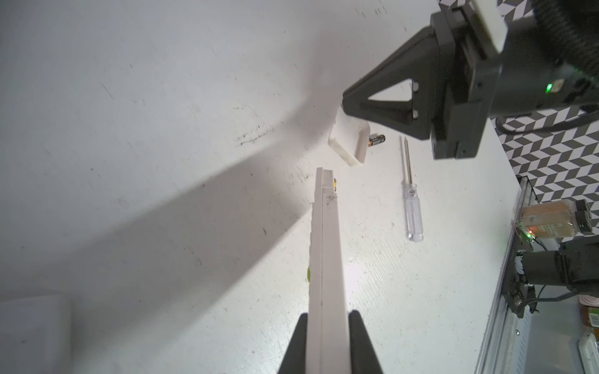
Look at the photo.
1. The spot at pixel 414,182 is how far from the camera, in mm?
around 315 mm
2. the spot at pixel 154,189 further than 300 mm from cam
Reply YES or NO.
NO
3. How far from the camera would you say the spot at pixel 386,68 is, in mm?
around 156 mm
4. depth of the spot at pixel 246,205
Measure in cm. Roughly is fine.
around 18 cm
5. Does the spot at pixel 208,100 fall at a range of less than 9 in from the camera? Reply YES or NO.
YES
